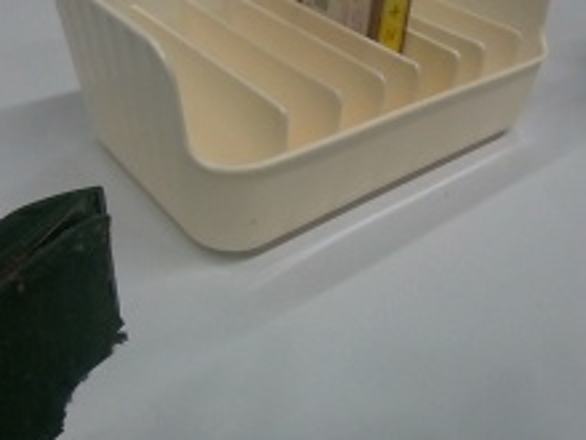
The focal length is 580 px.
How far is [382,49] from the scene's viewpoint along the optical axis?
258mm

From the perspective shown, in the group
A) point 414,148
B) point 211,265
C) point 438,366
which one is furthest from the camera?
point 414,148

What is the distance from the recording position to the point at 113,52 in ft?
0.727

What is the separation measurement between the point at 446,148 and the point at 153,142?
0.144 m

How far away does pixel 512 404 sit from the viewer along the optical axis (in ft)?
0.637

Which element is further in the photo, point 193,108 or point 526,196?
point 526,196

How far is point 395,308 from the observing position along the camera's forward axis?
0.226m

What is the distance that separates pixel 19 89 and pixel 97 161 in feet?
0.305

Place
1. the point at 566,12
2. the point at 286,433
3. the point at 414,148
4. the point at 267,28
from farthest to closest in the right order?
the point at 566,12 → the point at 267,28 → the point at 414,148 → the point at 286,433

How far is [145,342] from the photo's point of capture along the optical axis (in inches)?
8.28

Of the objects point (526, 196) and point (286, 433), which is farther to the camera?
point (526, 196)

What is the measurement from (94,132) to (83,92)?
39mm

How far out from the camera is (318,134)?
24.1cm

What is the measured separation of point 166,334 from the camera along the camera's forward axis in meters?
0.213

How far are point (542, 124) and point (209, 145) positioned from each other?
0.210 metres

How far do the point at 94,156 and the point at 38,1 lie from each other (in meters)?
0.223

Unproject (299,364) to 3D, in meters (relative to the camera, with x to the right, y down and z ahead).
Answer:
(0.003, 0.050, 0.205)

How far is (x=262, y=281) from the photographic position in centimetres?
23.5

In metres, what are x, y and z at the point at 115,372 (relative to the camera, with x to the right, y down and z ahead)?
(-0.059, 0.051, 0.201)

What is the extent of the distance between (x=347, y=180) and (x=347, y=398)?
92mm

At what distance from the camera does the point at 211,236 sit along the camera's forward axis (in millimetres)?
234

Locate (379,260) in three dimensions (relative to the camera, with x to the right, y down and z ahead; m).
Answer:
(0.037, 0.017, 0.246)

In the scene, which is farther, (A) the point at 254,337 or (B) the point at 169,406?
(A) the point at 254,337
